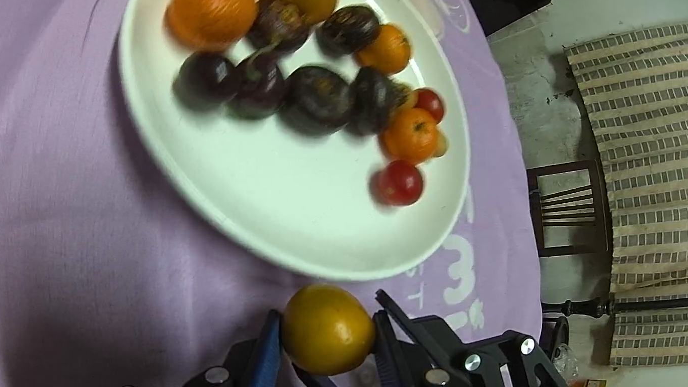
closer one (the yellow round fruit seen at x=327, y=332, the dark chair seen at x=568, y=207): The yellow round fruit
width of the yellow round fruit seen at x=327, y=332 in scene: 4 centimeters
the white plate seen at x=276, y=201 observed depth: 15 centimeters
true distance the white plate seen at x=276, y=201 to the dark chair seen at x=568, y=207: 125 centimeters
